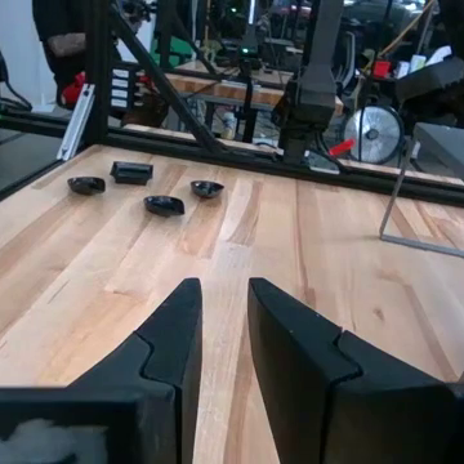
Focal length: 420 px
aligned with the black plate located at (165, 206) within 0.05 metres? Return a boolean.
false

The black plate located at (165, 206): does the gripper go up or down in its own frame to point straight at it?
Shift down.

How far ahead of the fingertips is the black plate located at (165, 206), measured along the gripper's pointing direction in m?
The black plate located at (165, 206): 0.422 metres.

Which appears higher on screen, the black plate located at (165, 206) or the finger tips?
The black plate located at (165, 206) is higher in the frame.

